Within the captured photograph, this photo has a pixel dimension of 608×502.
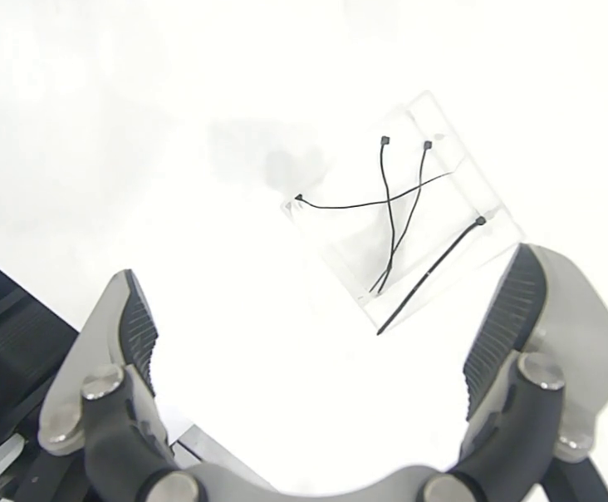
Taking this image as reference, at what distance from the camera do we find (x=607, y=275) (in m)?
0.231

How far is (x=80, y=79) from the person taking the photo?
8.58 inches

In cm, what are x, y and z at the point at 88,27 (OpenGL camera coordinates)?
(-12.1, 12.6, -21.0)

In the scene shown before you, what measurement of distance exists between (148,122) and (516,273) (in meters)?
0.212

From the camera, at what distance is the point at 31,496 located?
0.075 meters

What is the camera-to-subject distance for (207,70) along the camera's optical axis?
0.213 m

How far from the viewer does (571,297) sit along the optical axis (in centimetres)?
8.6

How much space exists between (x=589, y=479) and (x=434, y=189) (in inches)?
6.82

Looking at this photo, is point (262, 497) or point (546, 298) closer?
point (262, 497)

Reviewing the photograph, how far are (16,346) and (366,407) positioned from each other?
59.7 centimetres

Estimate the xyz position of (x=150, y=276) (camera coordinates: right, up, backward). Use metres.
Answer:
(-0.101, -0.016, -0.249)

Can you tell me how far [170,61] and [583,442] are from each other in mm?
242

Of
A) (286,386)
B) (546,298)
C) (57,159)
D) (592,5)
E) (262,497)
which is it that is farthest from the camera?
(286,386)

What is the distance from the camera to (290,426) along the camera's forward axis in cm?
27.4

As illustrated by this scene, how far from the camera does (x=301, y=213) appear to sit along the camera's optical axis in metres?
0.232

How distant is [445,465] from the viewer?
0.905 feet

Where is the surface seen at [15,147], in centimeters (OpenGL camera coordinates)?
(-17.6, 6.3, -23.1)

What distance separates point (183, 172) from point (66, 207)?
0.262 ft

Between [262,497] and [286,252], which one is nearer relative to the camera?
[262,497]

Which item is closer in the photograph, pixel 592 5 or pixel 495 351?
pixel 495 351

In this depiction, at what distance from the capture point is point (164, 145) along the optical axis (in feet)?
0.740

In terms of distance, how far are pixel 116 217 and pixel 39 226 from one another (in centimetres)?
5.1

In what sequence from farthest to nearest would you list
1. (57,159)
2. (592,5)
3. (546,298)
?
(57,159), (592,5), (546,298)
